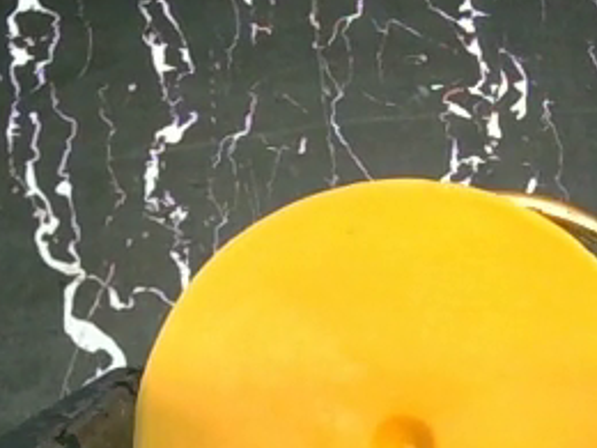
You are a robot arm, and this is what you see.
please estimate depth for the spot at (90, 145)
Give it in mm. Format: JSON
Answer: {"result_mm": 490}
Find the real distance, not the image one, between the spot at (483, 90) and the spot at (485, 446). Give it in mm. Format: JSON
Answer: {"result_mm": 404}
Taking 300 mm as the threshold, is the spot at (469, 81) beyond it from the camera? Format: JSON
Answer: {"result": true}
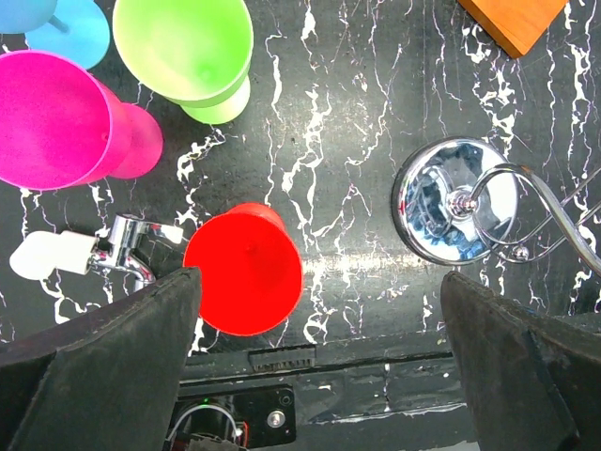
please estimate depth for the spot at (257, 375)
Give it in mm. Format: JSON
Answer: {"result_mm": 465}
Find the real distance, not the image one, between the spot at (257, 375) and the spot at (424, 400). Give it in mm. Format: JSON
Answer: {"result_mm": 208}
Taking 70 mm as the threshold, is the spot at (191, 280) beyond it from the camera? Format: JSON
Answer: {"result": true}
